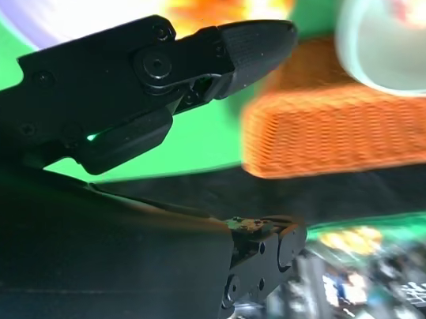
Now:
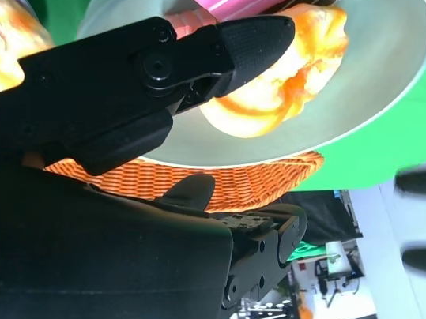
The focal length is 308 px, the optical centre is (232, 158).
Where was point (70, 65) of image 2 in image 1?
on the gripper
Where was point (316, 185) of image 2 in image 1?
out of view
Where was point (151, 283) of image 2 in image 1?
on the gripper
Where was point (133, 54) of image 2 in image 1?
on the gripper
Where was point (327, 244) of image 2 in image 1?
out of view
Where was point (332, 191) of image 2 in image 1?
out of view
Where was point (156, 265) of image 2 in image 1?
on the gripper
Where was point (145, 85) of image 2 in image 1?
on the gripper
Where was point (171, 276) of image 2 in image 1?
on the gripper
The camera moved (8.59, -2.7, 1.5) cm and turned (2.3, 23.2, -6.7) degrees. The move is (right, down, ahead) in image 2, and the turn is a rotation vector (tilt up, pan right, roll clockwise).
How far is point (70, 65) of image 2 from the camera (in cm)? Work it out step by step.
Match in image 1: it moves with the camera, so can't triangulate
Depth by eye ≈ 6.9 cm
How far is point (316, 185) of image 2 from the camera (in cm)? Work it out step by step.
Match in image 1: out of view, so can't triangulate
Depth by eye ≈ 69.6 cm
